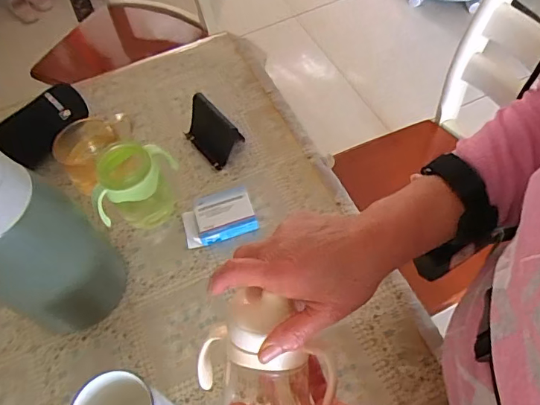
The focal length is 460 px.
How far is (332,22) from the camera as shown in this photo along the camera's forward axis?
77.28 inches

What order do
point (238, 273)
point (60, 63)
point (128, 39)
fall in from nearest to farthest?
point (238, 273) < point (60, 63) < point (128, 39)

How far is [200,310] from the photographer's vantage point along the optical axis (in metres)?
0.585

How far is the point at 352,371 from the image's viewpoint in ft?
1.720

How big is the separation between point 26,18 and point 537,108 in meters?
2.318

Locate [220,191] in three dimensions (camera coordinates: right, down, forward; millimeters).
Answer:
(-70, -15, 655)

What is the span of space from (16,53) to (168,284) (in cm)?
184.9

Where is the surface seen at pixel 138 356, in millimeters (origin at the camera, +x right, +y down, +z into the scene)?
(-159, 187, 560)

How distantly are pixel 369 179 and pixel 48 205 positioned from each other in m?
0.715

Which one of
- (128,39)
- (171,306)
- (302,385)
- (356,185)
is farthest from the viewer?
(128,39)

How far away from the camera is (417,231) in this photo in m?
0.352

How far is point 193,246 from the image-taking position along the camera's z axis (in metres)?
0.626

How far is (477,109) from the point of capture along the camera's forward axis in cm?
107.5

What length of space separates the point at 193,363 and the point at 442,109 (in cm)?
83.5

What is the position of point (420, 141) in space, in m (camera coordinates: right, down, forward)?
(0.361, -0.147, 1.088)

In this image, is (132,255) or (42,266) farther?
(132,255)

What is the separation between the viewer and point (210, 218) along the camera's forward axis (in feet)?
2.052

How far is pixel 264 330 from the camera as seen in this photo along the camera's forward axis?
36.4 centimetres

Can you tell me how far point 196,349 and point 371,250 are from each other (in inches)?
12.01

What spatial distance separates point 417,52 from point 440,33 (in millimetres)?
121

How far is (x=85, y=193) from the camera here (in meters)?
0.662

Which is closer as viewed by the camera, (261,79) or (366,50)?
(261,79)

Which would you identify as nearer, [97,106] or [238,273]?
[238,273]
